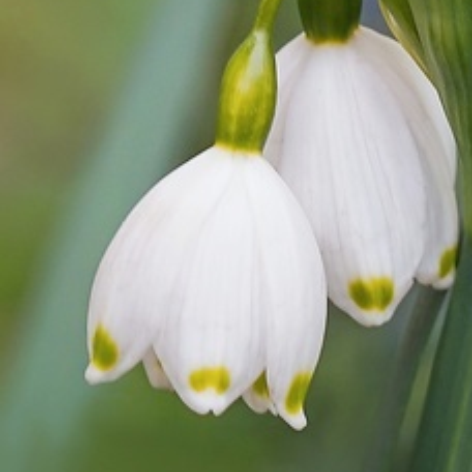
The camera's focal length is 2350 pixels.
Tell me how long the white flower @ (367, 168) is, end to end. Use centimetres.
1.8
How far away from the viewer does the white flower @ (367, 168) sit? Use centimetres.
15.8
